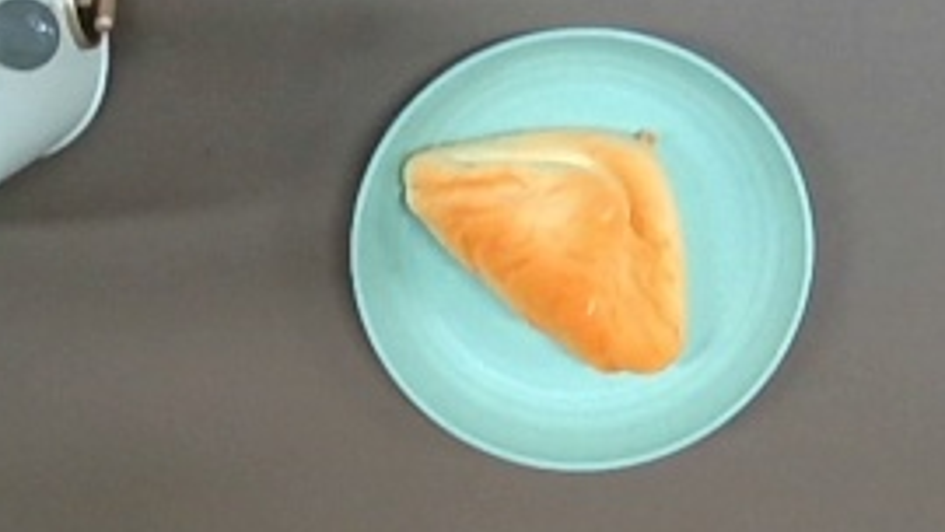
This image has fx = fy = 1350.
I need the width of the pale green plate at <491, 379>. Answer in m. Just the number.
0.202
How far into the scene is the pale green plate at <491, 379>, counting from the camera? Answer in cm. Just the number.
60.9
